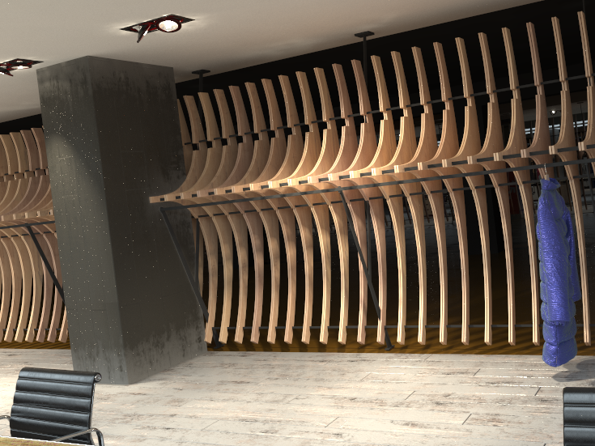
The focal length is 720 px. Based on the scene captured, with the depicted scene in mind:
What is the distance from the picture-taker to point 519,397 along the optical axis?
4.55 meters

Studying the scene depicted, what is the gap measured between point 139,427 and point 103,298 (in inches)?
61.7

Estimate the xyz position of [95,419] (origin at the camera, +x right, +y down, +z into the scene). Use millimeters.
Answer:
(-1440, 1403, 5161)

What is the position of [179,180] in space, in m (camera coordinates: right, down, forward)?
(-1.13, -0.40, 6.84)

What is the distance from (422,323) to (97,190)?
293 cm

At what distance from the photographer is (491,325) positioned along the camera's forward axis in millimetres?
5718

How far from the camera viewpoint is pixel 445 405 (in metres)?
4.58

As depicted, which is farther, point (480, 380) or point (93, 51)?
point (93, 51)

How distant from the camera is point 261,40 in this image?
6133 mm

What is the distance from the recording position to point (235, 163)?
23.0 feet

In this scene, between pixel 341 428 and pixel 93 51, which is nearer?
pixel 341 428

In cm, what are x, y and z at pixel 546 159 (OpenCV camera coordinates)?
(189, -49, 545)

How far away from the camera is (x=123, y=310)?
19.9 feet

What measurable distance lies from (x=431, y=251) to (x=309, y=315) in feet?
23.0

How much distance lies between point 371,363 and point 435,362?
0.52 meters

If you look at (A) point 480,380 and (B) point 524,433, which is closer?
(B) point 524,433

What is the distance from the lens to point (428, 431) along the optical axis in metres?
4.14

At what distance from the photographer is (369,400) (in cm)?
486

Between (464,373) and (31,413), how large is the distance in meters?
3.27

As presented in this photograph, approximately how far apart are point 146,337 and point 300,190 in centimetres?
186

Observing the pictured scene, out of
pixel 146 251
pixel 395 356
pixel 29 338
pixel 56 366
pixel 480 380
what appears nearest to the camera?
pixel 480 380

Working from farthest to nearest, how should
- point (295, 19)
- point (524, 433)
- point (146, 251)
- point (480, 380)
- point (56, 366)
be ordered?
point (56, 366)
point (146, 251)
point (295, 19)
point (480, 380)
point (524, 433)

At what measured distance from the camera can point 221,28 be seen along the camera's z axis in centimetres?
555
